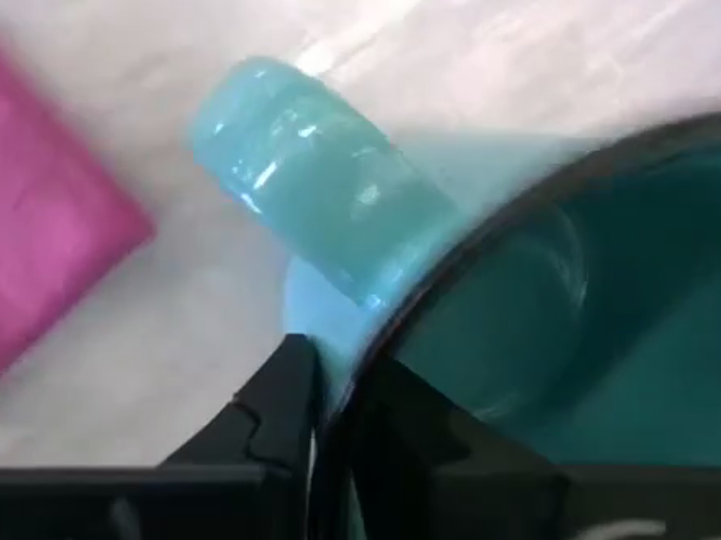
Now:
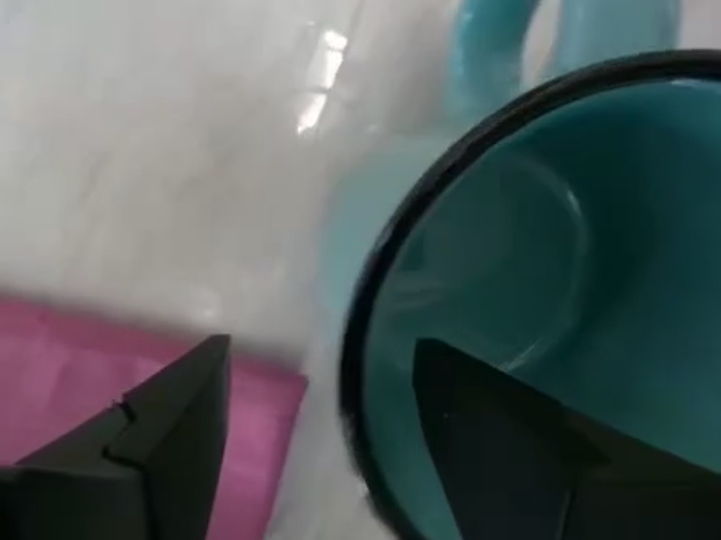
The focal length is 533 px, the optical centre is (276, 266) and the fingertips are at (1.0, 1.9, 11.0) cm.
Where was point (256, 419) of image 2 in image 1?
[64, 226]
